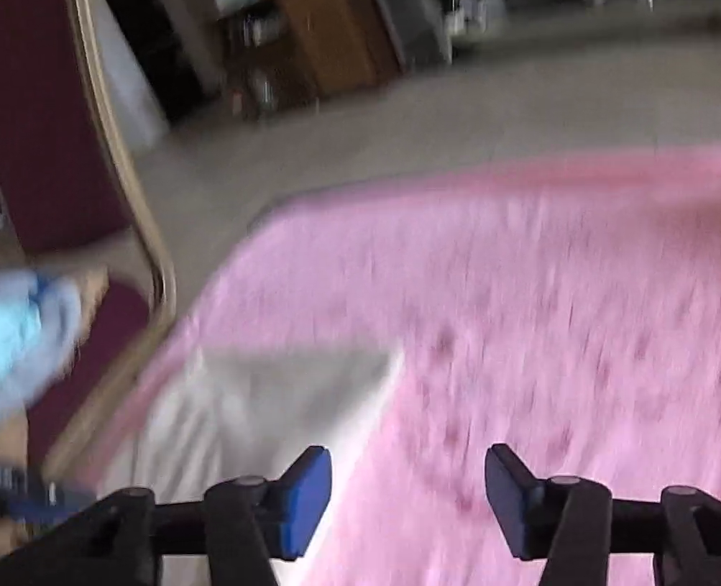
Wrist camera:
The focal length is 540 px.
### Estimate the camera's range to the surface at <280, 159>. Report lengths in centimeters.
Approx. 202.8 cm

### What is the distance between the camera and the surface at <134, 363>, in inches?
Approx. 20.5 in

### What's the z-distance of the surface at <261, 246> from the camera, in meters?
Approx. 0.576 m

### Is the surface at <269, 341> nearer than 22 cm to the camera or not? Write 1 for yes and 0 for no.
0

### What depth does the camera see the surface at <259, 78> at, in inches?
Approx. 91.6 in

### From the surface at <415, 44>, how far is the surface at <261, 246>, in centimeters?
Approx. 184.5 cm

